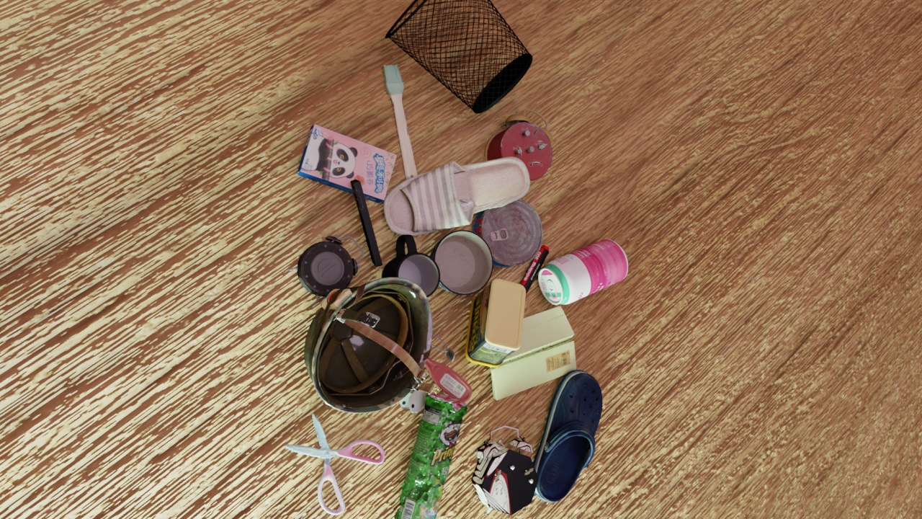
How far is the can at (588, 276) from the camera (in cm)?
128.1
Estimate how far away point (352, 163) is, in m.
1.121
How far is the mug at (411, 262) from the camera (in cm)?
113.8
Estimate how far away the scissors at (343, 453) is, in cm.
109.6
